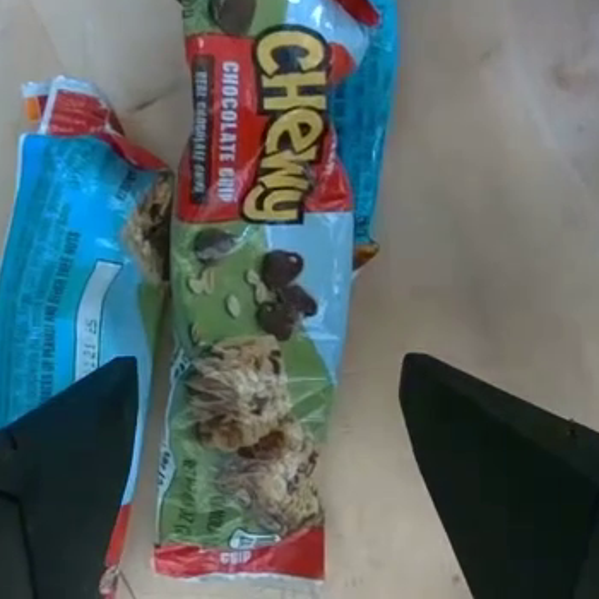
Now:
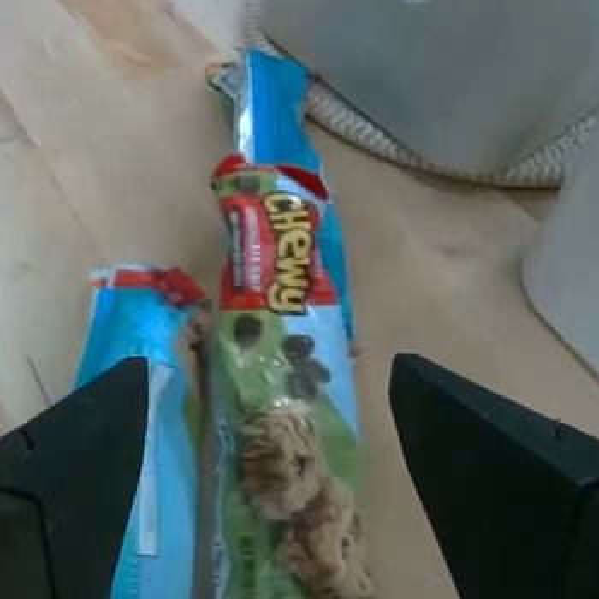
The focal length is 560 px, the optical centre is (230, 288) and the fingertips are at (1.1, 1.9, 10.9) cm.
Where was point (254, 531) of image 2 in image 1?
[198, 455]
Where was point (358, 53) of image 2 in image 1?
out of view
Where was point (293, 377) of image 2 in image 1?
[266, 306]
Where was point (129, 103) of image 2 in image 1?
out of view
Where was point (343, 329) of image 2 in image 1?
[350, 236]
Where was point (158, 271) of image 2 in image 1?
[111, 108]
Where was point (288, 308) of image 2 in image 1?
[273, 217]
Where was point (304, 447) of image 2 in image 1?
[265, 389]
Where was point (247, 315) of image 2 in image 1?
[210, 229]
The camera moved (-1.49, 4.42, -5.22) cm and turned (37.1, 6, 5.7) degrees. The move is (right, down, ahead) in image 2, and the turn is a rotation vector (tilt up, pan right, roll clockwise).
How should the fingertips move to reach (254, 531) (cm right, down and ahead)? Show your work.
Match in image 1: (198, 455)
Lens distortion: small
With the camera's turn undone = (198, 455) rotated by (-37.1, -6, -5.7) degrees = (151, 1068)
Shift in y = 1068 − 531 = 537 px
Pixels from centre = 1068 − 288 = 780 px
Depth = (focal length × move down − pixels from centre × move ahead) / shift = (560 × 4.42 − 780 × (-5.22)) / 537 = (2475.2 − (-4071.6)) / 537 = 6546.8 / 537 = 12.2 cm
Right of the camera = (x − centre x) × depth / focal length = (254 − 230) × 12.2 / 560 = 0.5 cm
Down from the camera = (y − centre y) × depth / focal length = (531 − 288) × 12.2 / 560 = 5.3 cm
From the fingertips = (right, down, depth) − fingertips = (0.5, 5.3, 12.2) − (1.1, 1.9, 10.9) = (-0.6, 3.4, 1.3) cm
Would the fingertips close on that exact spot? no
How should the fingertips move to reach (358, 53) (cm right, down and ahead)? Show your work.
Match in image 1: out of view, so can't triangulate
Estimated depth ≈ 17.9 cm
Right of the camera = (x − centre x) × depth / focal length = (358 − 230) × 17.9 / 560 = 4.1 cm
Down from the camera = (y − centre y) × depth / focal length = (53 − 288) × 17.9 / 560 = -7.5 cm
From the fingertips = (right, down, depth) − fingertips = (4.1, -7.5, 17.9) − (1.1, 1.9, 10.9) = (3.0, -9.4, 7.0) cm
Would the fingertips close on that exact spot? no
